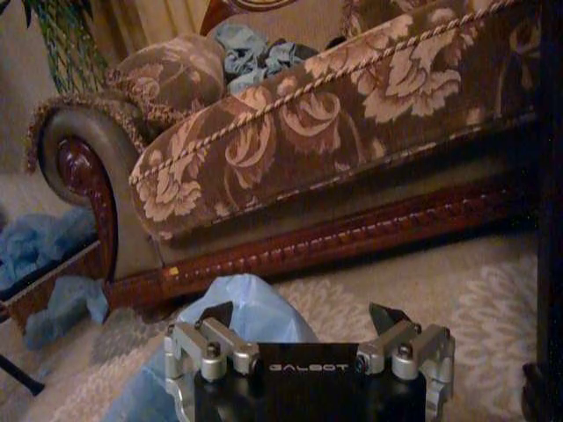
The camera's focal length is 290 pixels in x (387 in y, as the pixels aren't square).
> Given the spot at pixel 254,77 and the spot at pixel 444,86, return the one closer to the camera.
It's the spot at pixel 444,86.
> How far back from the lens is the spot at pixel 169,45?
The camera is 97.1 centimeters from the spot at pixel 169,45.
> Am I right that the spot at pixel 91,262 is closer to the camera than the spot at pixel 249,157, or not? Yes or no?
No.
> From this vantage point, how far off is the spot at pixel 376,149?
About 60.8 centimeters.
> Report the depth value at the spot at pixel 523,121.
Depth: 55.2 centimeters.
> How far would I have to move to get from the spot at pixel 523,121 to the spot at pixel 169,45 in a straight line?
Roughly 100.1 centimeters.
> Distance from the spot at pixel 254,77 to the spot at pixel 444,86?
About 77.8 centimeters.
